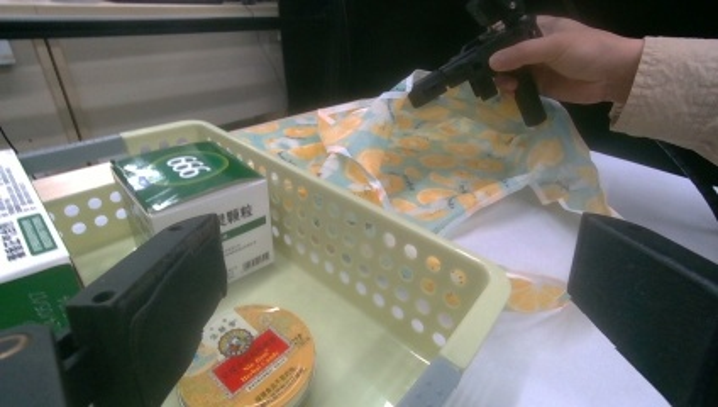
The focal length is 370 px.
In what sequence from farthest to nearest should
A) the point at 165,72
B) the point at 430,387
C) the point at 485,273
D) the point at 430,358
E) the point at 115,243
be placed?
the point at 165,72 → the point at 115,243 → the point at 430,358 → the point at 485,273 → the point at 430,387

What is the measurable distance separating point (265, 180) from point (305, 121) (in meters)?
0.331

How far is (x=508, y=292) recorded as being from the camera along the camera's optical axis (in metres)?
0.165

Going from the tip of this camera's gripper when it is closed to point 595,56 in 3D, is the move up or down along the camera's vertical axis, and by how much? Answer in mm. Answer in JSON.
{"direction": "up", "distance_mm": 139}

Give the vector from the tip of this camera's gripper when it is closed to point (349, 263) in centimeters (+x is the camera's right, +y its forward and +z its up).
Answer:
(-1.6, 13.2, -3.2)

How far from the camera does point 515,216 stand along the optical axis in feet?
1.245

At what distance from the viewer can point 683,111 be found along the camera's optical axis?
31.6 cm

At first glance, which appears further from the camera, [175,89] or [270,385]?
[175,89]

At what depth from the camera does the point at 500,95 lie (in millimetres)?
403

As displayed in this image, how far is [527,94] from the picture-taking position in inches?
14.72

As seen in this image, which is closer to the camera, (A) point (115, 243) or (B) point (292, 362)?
(B) point (292, 362)

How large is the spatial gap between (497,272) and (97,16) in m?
1.165

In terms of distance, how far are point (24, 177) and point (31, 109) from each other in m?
1.334

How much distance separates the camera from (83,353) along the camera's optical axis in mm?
54

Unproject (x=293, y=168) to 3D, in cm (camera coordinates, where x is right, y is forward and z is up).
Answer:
(-4.6, 25.7, 2.4)

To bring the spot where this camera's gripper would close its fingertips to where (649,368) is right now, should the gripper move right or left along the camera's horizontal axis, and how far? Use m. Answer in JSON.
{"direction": "right", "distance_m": 0.046}

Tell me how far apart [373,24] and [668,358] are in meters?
1.222

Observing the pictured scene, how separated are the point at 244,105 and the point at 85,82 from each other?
0.657m

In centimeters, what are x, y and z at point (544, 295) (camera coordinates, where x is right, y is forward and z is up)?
(14.3, 28.2, -7.1)

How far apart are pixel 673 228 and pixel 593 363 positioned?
9.67 inches

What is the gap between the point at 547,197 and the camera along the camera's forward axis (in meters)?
0.388

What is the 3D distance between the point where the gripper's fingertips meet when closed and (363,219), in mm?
111

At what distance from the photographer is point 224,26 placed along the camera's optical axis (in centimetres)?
115.6

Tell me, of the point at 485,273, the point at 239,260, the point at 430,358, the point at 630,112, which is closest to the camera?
the point at 485,273

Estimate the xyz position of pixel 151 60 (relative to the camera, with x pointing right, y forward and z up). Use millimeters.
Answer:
(-784, 1376, 541)

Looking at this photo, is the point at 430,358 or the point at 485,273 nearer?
the point at 485,273

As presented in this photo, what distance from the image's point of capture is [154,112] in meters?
1.474
